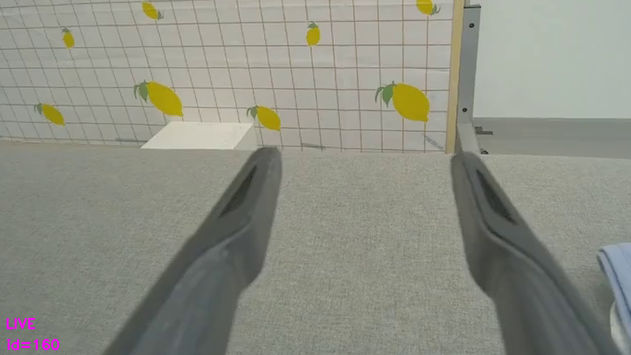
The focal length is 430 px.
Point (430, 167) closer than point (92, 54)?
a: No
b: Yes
b
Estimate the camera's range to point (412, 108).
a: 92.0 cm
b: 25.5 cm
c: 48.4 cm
a
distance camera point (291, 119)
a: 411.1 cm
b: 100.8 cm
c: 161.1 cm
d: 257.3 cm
b
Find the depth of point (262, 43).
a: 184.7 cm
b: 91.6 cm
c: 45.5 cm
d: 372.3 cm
b
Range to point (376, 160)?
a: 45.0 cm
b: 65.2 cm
a
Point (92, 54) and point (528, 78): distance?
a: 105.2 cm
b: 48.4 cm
a
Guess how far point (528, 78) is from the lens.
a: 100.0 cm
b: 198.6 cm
a
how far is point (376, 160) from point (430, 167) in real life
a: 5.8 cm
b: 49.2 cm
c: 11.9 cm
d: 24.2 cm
a
